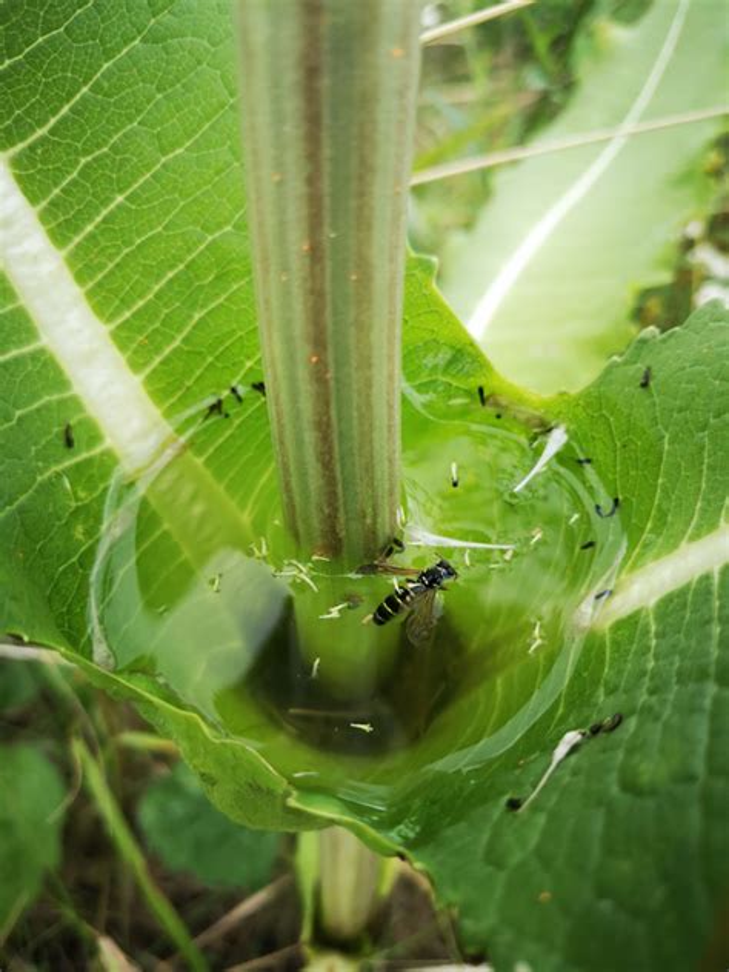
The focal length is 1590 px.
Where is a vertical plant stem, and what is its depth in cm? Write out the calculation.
Position in the image: (346, 885)
Edge pixels: (346, 831), (346, 942)
Size in pixels = 942 - 831 = 111 px
Physical size ≈ 1.5 cm
Depth = focal length × physical size / size in pixels = 1590 × 1.5 / 111 = 21.5 cm
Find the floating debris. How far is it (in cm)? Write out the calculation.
Position in the image: (449, 542)
Edge pixels: (406, 534), (512, 549)
Size in pixels = √((512 - 406)² + (549 - 534)²) = 107 px
Physical size ≈ 1.2 cm
Depth = focal length × physical size / size in pixels = 1590 × 1.2 / 107 = 17.8 cm
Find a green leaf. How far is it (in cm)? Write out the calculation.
Position in the image: (203, 835)
Edge pixels: (145, 794), (268, 880)
Size in pixels = √((268 - 145)² + (880 - 794)²) = 150 px
Physical size ≈ 2.4 cm
Depth = focal length × physical size / size in pixels = 1590 × 2.4 / 150 = 25.4 cm
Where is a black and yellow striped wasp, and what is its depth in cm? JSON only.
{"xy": [412, 597], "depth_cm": 17.1}
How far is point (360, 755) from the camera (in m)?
0.179
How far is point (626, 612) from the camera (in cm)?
16.7
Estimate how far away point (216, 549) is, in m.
0.187
